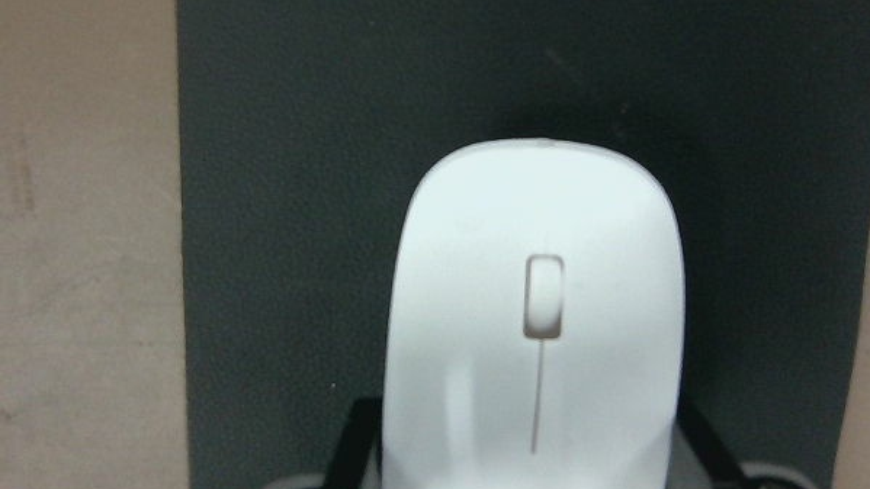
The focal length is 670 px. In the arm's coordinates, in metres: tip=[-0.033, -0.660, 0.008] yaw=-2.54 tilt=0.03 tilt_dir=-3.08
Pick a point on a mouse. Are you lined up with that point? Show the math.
Mouse: at (538, 322)
Going straight down, the gripper lands at: (519, 431)
Error right in the picture: about 0.001 m
Error up in the picture: about 0.035 m
Picture right, in the arm's axes = (cos(yaw), sin(yaw)) = (cos(-2.54), sin(-2.54)) = (-0.824, -0.566)
Picture up, in the arm's axes = (-sin(yaw), cos(yaw)) = (0.566, -0.824)
Move = error right * picture right + error up * picture up = 0.001 * (-0.824, -0.566) + 0.035 * (0.566, -0.824) = (0.019, -0.029) m
New position = tip + move = (-0.033, -0.660) + (0.019, -0.029) = (-0.014, -0.689) m
Length of the move = sqrt(0.019^2 + (-0.029)^2) = 0.035 m
Lined up (within 0.02 m)? 0.035 >= 0.02, so no
